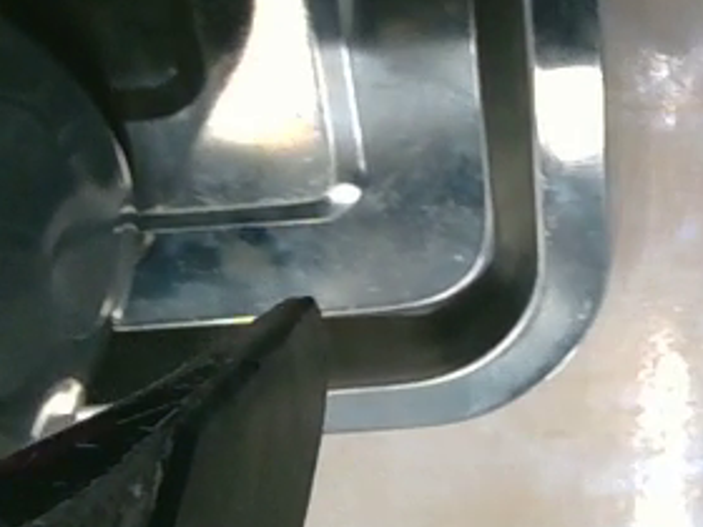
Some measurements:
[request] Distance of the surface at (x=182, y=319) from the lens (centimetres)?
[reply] ~21.6 cm.
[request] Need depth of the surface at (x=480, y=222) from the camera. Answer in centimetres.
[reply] ~19.6 cm.
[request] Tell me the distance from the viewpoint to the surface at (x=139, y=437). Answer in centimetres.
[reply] ~9.9 cm.
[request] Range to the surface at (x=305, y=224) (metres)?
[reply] ~0.201 m.
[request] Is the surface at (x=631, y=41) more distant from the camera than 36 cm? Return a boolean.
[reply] False
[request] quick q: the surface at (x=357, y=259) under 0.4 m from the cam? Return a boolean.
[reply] True
